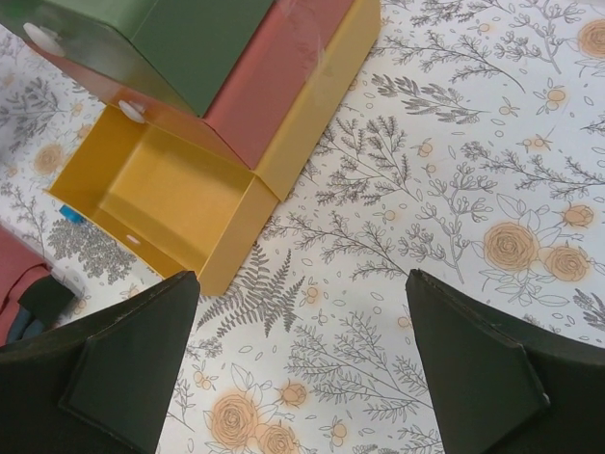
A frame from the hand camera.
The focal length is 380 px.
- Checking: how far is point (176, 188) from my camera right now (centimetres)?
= 38.6
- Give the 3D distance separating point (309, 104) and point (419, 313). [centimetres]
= 21.8
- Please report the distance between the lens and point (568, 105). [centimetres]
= 31.4
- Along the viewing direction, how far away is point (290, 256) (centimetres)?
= 33.8
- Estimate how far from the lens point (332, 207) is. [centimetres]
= 34.1
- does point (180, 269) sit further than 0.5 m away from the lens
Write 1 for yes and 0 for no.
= 0
